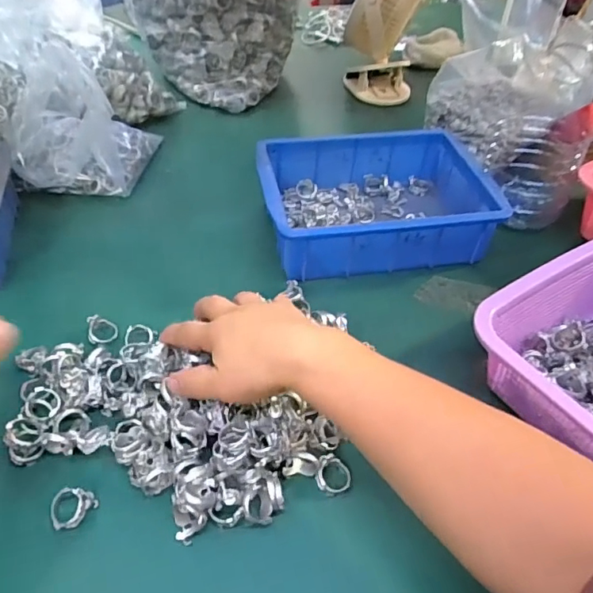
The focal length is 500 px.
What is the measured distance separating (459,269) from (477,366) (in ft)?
0.410

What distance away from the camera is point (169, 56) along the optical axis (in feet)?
2.477

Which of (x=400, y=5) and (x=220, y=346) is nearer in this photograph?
(x=220, y=346)

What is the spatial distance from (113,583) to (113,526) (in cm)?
3.5

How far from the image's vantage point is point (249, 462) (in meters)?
0.362

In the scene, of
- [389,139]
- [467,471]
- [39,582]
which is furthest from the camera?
[389,139]

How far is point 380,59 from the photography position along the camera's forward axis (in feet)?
2.577

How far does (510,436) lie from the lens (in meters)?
0.265

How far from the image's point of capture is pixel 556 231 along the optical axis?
576 mm

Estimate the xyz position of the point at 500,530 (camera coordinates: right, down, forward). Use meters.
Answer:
(0.103, 0.118, 0.254)

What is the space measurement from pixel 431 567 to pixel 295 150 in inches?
17.55

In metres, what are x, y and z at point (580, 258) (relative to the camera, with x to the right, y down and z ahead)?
(0.245, -0.033, 0.435)

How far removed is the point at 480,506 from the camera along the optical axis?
25.9 centimetres

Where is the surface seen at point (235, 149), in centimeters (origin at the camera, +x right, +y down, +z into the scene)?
(-8.0, -19.4, 66.4)

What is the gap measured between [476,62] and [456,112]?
112mm

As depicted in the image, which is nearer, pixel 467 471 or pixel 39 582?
pixel 467 471

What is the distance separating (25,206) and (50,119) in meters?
0.110

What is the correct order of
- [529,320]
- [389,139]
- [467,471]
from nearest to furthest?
[467,471] → [529,320] → [389,139]

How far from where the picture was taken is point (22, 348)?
0.445 meters

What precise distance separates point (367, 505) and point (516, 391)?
5.79 inches

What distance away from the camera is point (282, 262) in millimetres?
523

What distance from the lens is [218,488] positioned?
0.353 m

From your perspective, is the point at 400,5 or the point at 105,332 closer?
the point at 105,332
